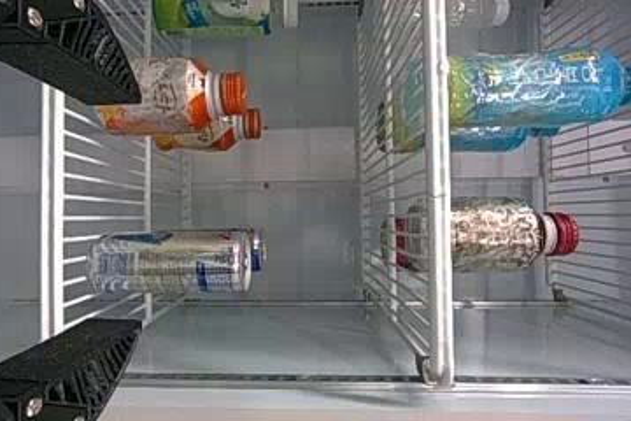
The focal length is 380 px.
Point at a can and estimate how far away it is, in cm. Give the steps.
Location: (170, 260)
Edges: (169, 230), (169, 292)
Apparent span = 292 - 230 = 62 px
Physical span ≈ 5.3 cm
Distance from the camera = focal length * physical span / apparent span = 380 * 5.3 / 62 = 32.5 cm
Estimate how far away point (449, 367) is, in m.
0.257
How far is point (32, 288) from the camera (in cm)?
64.1
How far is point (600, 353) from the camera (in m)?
0.358
